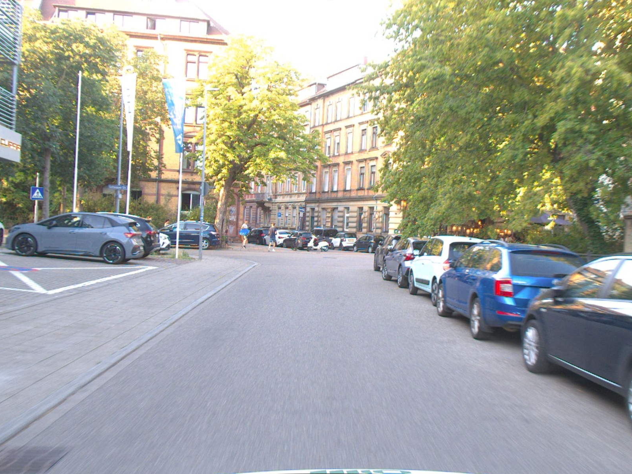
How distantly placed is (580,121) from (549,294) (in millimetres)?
8106

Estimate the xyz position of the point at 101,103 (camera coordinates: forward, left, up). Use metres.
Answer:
(28.35, 9.48, 5.64)

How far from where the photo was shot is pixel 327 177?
67429mm

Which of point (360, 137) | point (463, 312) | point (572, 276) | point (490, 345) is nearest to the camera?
point (572, 276)

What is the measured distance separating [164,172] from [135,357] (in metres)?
45.2

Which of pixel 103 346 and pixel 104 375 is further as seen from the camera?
pixel 103 346

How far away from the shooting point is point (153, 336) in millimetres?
9163

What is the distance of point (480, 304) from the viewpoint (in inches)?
379

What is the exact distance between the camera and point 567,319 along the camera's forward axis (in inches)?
268

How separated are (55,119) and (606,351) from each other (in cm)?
2526

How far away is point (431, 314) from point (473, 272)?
2.31 m

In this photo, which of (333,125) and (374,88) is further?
(333,125)

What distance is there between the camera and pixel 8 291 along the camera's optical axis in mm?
12437

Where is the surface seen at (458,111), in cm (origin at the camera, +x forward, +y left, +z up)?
(1489, -335, 281)

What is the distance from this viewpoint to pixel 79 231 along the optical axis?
824 inches

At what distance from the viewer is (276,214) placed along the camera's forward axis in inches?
3106

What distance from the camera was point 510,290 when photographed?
30.1 feet

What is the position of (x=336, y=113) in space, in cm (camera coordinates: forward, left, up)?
(6593, -212, 1222)

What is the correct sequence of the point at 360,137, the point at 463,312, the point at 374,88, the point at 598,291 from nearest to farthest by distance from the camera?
the point at 598,291
the point at 463,312
the point at 374,88
the point at 360,137

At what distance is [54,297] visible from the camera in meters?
12.4

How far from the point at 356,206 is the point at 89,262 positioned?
137 feet

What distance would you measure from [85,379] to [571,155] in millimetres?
12869
